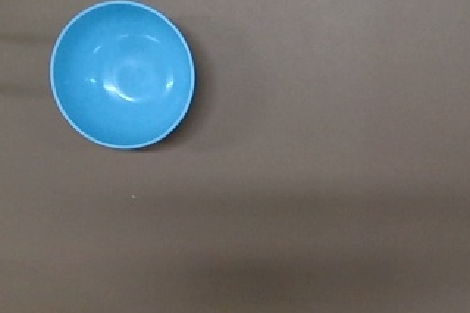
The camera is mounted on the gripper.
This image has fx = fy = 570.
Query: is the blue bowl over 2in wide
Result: Yep.
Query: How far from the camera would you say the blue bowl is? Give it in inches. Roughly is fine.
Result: Estimated at 22in.
